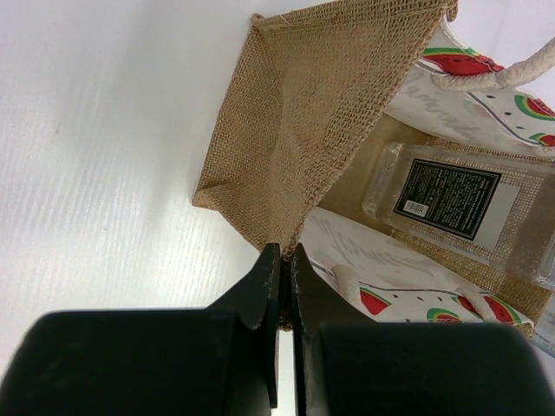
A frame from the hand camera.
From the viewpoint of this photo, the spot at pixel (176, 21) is 20.9 cm away.
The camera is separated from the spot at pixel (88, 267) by 22.6 cm.
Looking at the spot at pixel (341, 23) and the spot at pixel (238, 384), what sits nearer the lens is the spot at pixel (238, 384).
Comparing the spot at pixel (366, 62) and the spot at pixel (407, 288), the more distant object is the spot at pixel (407, 288).
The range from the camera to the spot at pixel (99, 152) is 20.9 cm.
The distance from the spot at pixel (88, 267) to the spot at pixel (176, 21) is 17.0 cm.
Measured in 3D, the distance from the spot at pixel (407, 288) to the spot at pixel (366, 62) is 15.1 cm.
